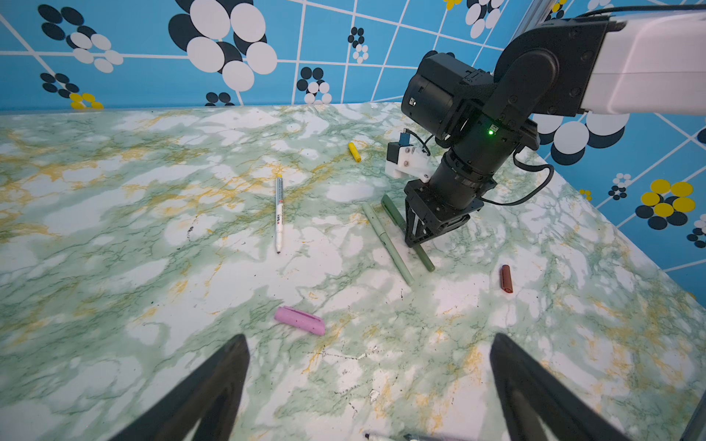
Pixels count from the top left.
Relative to where the hand is now, is the stubby pink cap at column 300, row 320 left or right? Answer: Left.
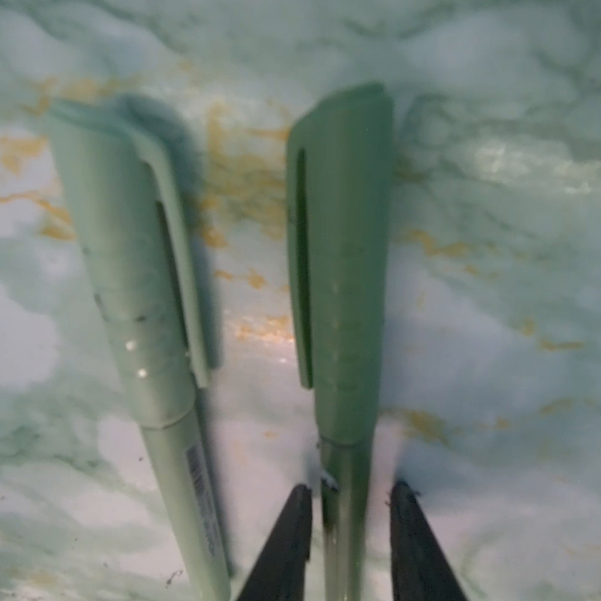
Relative to where the hand is now, is the capped pale green pen at column 143, row 289 left or right? Answer: Left.
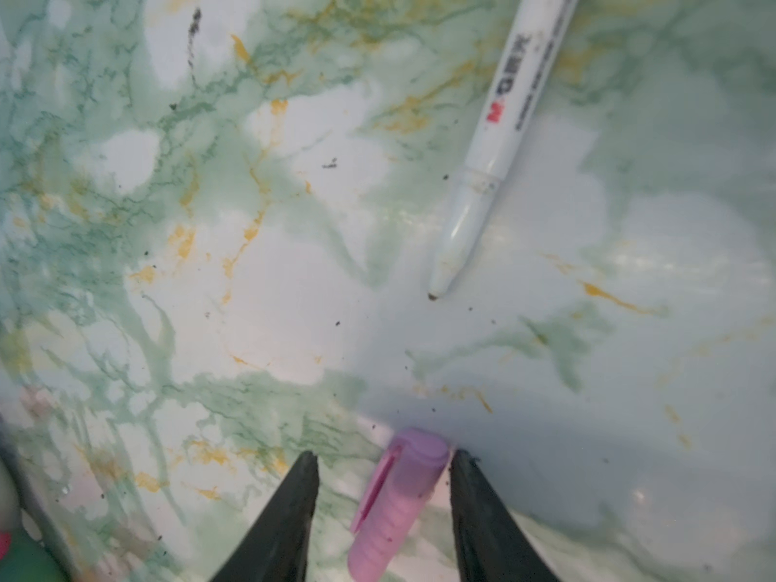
Relative to where the hand is now, is the white pen at column 496, row 126 left or right? Answer: Right.
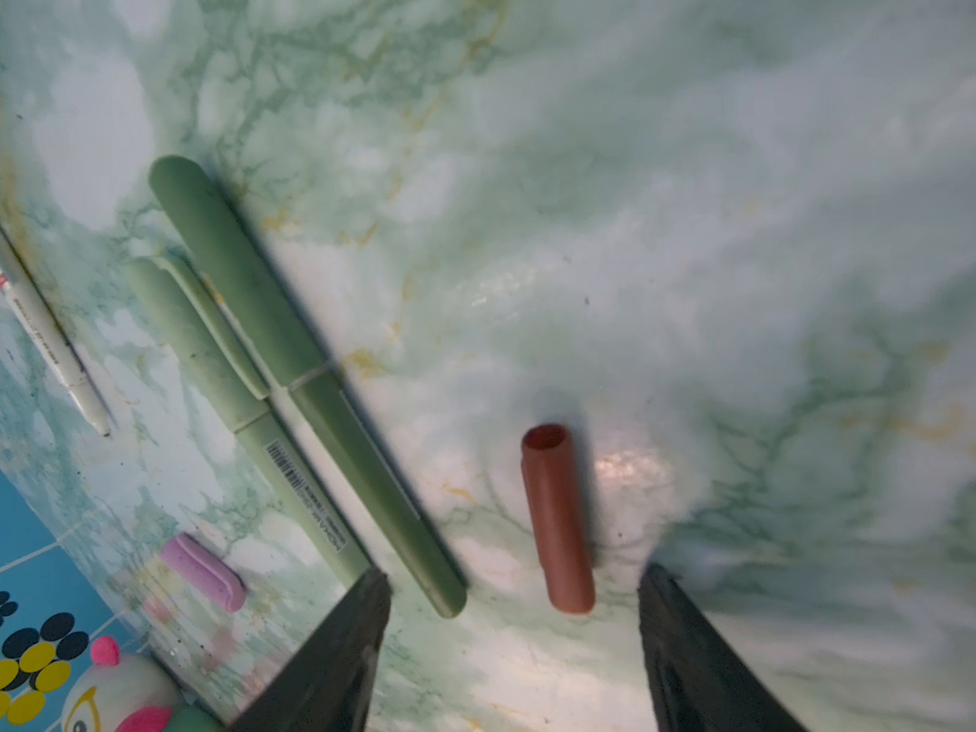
Relative to where the hand is now, is the short brown plastic cap at column 557, row 519 left or right? Answer: Right.
